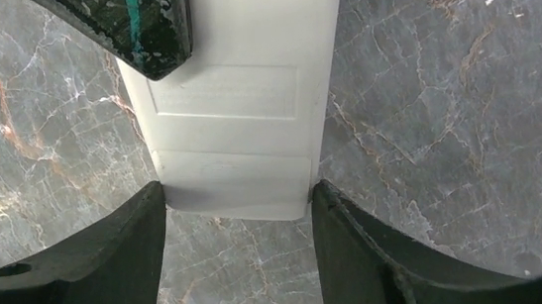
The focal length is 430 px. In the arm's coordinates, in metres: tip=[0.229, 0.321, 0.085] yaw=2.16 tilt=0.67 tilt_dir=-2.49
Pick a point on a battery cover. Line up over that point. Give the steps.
Battery cover: pixel (227, 93)
Where the gripper would land: (240, 187)
Gap right in the image ≈ -0.001 m
Gap up in the image ≈ 0.036 m
Image right, in the arm's axes = (cos(yaw), sin(yaw)) = (cos(2.16), sin(2.16)) = (-0.556, 0.831)
Image up, in the arm's axes = (-sin(yaw), cos(yaw)) = (-0.831, -0.556)
Move = gap right × image right + gap up × image up = -0.001 × (-0.556, 0.831) + 0.036 × (-0.831, -0.556) = (-0.029, -0.021) m
Target = tip + move = (0.229, 0.321) + (-0.029, -0.021) = (0.200, 0.300) m
Length of the move = √((-0.029)² + (-0.021)²) = 0.036 m
Already lined up (within 0.02 m)? 0.036 ≥ 0.02, so no
